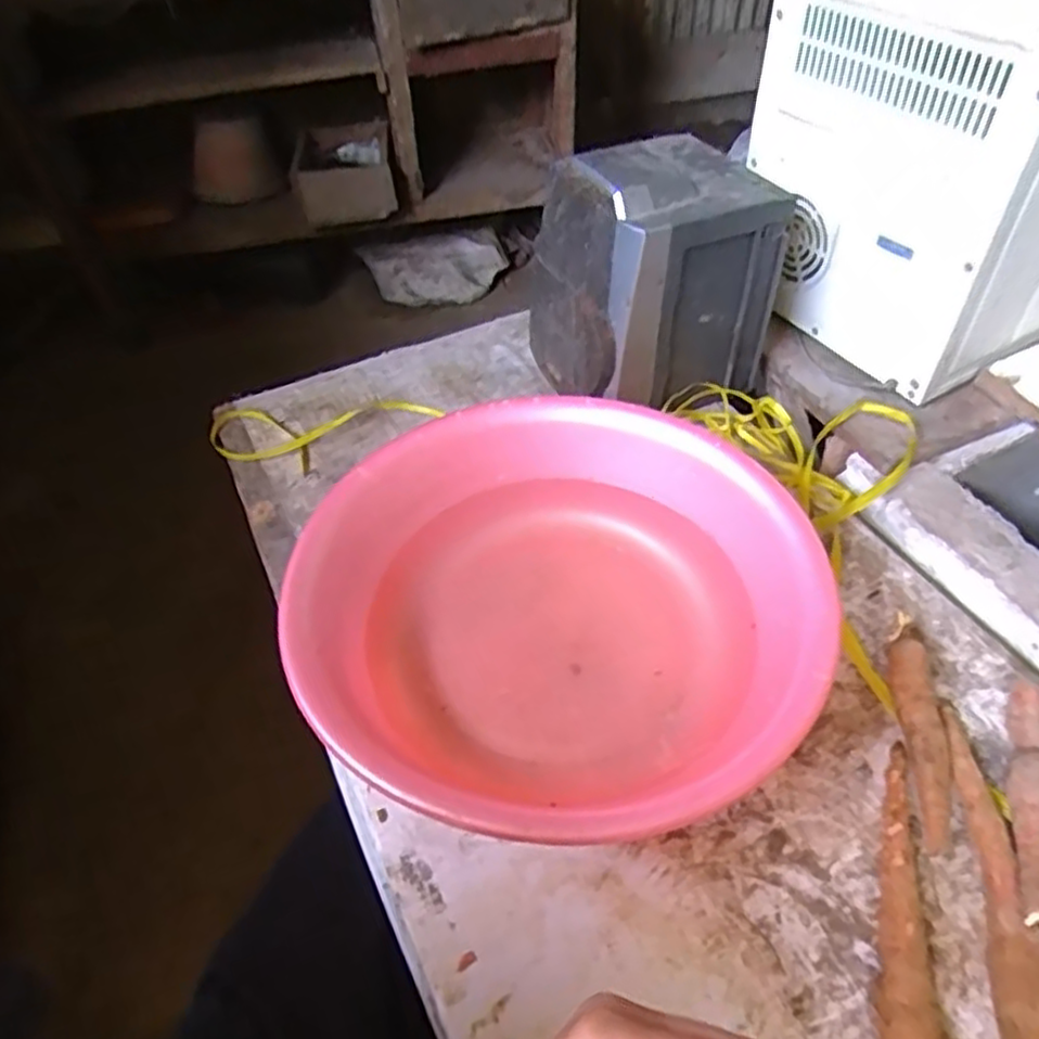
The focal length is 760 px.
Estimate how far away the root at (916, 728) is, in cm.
59.6
